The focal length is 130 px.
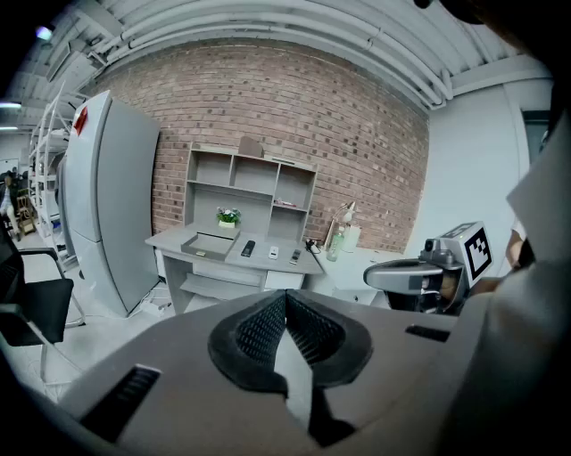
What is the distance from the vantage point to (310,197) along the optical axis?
92.7cm

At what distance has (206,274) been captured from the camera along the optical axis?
41.97 inches

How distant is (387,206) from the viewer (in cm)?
115.0

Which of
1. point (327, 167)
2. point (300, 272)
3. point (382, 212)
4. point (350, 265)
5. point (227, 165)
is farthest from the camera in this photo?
point (382, 212)

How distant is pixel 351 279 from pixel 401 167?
4.170 feet

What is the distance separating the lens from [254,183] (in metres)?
0.971

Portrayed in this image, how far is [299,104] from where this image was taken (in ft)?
2.757

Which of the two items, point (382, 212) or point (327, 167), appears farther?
point (382, 212)

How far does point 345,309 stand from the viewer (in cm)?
6.5

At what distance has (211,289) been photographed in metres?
0.946

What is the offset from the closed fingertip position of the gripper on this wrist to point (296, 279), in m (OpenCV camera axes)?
(0.065, 0.253, 0.628)

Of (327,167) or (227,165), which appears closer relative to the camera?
(227,165)

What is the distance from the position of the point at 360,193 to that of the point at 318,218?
1.500ft

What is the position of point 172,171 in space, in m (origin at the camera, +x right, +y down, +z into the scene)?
(-0.908, -0.446, 0.873)

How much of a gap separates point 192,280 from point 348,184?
5.029 ft

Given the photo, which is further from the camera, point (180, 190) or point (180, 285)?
point (180, 190)

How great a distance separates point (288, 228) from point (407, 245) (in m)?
1.531

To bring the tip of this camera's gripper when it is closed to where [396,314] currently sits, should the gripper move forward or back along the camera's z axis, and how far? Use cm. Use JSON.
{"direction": "back", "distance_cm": 6.2}

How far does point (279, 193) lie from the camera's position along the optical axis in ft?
3.331

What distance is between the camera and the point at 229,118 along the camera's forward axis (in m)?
0.823

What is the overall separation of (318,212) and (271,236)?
1.414ft

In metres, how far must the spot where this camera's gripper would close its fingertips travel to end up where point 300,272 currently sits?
0.617

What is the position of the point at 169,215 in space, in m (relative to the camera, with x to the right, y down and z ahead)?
(-0.988, -0.094, 0.966)

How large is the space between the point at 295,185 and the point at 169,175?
3.424 ft

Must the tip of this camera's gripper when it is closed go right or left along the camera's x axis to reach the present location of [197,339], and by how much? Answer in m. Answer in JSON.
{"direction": "left", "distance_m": 0.042}

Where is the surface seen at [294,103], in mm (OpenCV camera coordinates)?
(86, -956, 836)

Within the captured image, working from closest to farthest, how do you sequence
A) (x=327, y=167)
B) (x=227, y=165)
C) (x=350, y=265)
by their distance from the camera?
(x=350, y=265)
(x=227, y=165)
(x=327, y=167)
